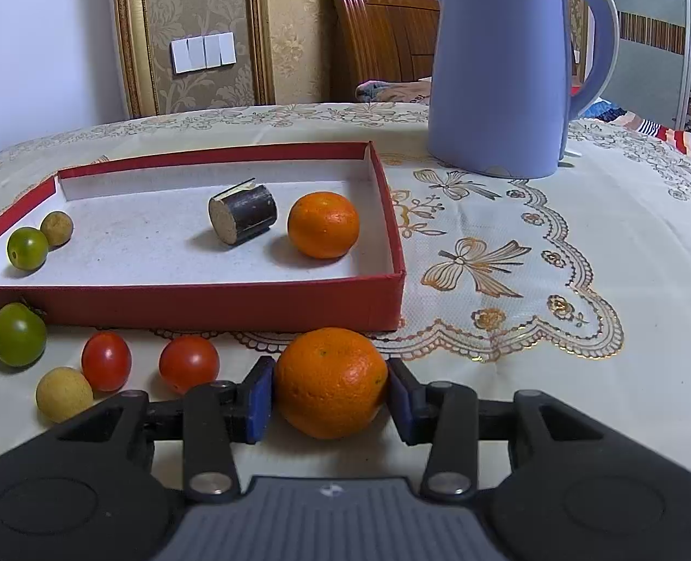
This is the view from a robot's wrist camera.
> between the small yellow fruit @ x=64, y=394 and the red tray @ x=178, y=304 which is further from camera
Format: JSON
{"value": "red tray"}
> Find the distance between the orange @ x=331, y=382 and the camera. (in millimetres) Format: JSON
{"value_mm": 121}
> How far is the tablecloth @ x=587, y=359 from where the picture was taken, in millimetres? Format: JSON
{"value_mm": 174}
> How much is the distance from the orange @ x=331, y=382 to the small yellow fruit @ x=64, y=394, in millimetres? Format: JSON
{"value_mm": 118}
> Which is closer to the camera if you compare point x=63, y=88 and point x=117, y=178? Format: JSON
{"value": "point x=117, y=178"}
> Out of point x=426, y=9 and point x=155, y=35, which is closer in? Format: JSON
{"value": "point x=155, y=35"}
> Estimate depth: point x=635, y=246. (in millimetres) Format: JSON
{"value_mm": 257}
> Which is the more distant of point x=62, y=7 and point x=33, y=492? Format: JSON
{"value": "point x=62, y=7"}
